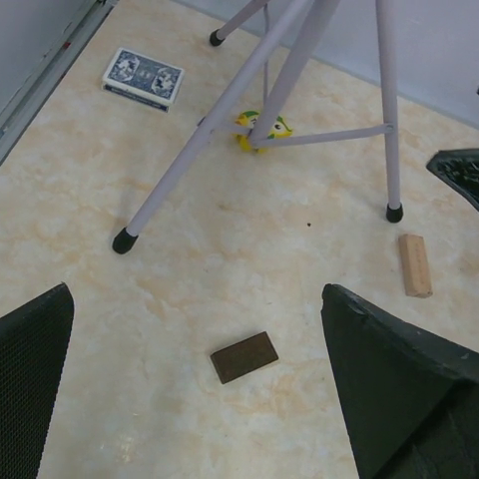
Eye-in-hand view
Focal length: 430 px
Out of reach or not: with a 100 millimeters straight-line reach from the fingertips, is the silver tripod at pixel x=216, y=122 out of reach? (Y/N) Y
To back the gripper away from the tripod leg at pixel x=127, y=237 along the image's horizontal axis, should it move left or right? right
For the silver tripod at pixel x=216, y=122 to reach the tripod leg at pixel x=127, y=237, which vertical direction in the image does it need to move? down
